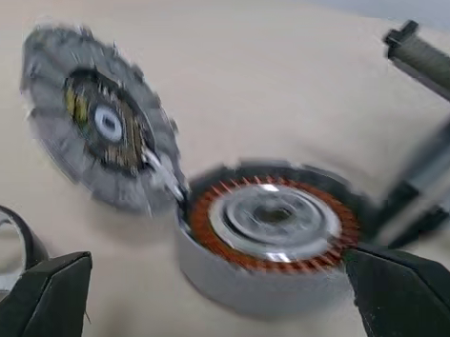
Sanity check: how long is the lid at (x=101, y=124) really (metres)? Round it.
0.08
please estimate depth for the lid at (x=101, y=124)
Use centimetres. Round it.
15
